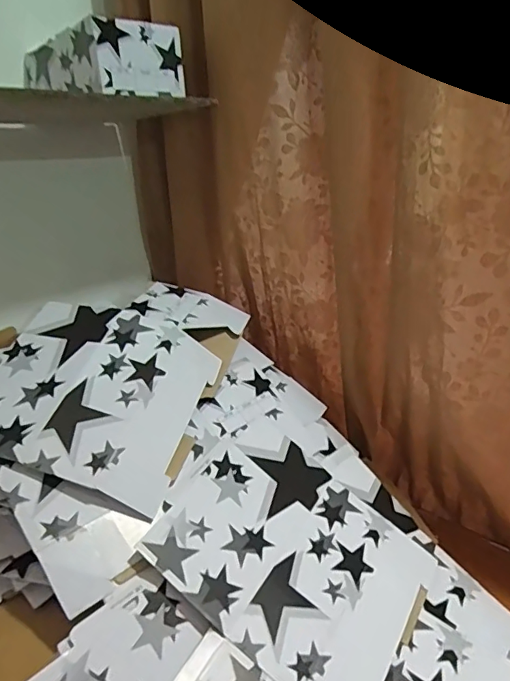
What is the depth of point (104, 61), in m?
0.801
